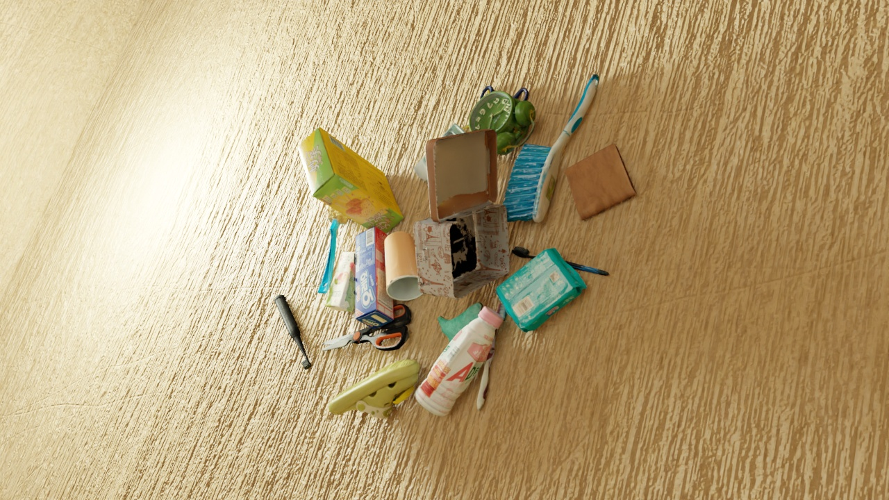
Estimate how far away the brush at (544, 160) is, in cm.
116.2
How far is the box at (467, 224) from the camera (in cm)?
106.8
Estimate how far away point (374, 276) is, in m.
1.242
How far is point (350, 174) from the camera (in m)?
1.278
